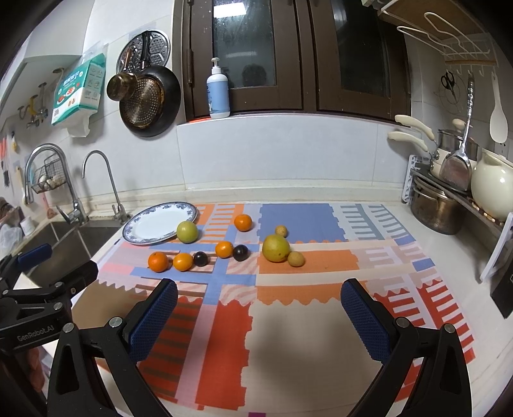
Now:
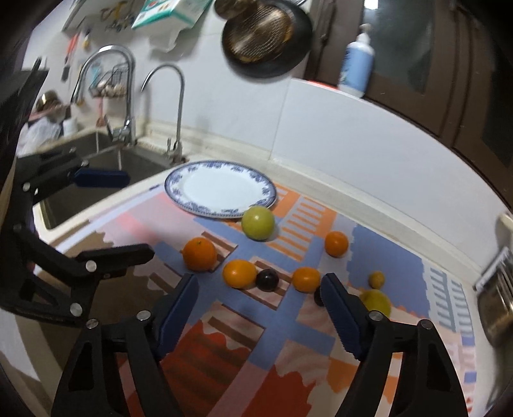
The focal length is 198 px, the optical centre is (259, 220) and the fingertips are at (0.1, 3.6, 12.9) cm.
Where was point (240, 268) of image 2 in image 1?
[181, 258]
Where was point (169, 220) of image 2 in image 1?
[134, 254]
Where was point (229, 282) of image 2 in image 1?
[178, 268]
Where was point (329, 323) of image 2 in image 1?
[249, 267]
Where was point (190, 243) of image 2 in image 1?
[150, 257]
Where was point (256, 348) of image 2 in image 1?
[205, 295]
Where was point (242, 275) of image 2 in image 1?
[184, 261]
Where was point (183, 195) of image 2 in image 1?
[137, 237]
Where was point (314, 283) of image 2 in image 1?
[229, 248]
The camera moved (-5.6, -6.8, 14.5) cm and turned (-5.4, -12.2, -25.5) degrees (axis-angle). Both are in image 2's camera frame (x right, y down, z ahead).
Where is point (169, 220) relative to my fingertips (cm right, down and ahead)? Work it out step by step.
In image 1: (134, 254)
Lens distortion: too large to triangulate
Depth by eye ≈ 28.1 cm
Right of the camera ≈ -13.8 cm
Down from the camera ≈ 0.0 cm
Offset = (right, down, depth) - fingertips = (-13.8, 0.0, 28.1) - (0.1, 3.6, 12.9) = (-13.9, -3.6, 15.2) cm
Between the fingers? no
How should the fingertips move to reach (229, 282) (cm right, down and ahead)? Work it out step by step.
In image 1: (178, 268)
Lens distortion: small
With the camera's turn undone = (178, 268) rotated by (5.4, 12.2, 25.5) degrees = (216, 219)
Parallax in y = 219 - 282 = -63 px
Pixels from centre = 219 - 220 = -1 px
Depth = (focal length * move down - pixels from centre * move ahead) / parallax = (198 * (-6.8) - (-1) * 14.5) / (-63) = (-1346.4 - (-14.5)) / (-63) = -1331.9 / (-63) = 21.1 cm
Right of the camera ≈ -3.4 cm
Down from the camera ≈ 6.8 cm
Offset = (right, down, depth) - fingertips = (-3.4, 6.8, 21.1) - (0.1, 3.6, 12.9) = (-3.5, 3.2, 8.2) cm
Between the fingers? no
